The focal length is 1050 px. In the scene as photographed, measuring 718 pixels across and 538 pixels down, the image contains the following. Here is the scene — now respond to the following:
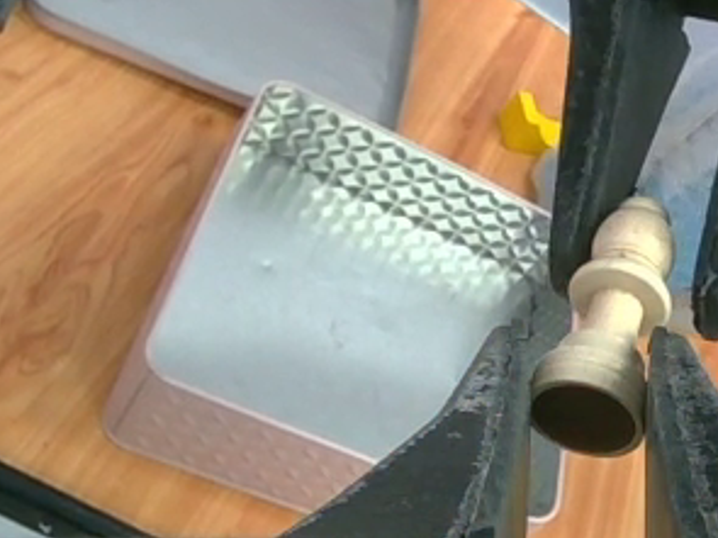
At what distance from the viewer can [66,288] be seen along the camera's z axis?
17.70 inches

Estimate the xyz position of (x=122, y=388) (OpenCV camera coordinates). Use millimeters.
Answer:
(-81, 42, 410)

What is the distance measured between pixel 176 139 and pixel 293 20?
121 millimetres

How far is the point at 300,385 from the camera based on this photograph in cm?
46.5

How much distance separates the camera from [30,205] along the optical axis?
0.47m

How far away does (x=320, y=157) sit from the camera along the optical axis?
1.724 feet

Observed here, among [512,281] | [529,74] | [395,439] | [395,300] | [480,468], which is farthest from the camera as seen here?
[529,74]

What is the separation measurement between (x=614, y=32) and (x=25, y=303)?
32.8 centimetres

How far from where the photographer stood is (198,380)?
446 millimetres

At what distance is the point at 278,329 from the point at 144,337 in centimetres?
8.8

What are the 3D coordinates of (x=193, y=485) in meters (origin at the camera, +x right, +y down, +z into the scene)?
(-0.059, 0.081, 0.422)

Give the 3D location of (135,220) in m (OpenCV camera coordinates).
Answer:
(-0.091, -0.021, 0.482)

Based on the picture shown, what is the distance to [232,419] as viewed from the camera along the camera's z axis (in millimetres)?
394

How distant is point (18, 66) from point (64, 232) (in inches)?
3.50

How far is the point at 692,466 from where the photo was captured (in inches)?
3.57

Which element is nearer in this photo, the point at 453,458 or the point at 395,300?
the point at 453,458

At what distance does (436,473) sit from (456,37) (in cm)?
59.2

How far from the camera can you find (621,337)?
142 mm

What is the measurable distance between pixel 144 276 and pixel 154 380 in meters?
0.09

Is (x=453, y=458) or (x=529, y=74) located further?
(x=529, y=74)

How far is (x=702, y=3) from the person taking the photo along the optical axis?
0.21 m

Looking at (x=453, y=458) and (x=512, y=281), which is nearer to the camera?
(x=453, y=458)

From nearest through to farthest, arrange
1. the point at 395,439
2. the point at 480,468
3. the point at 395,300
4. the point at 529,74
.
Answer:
the point at 480,468, the point at 395,439, the point at 395,300, the point at 529,74
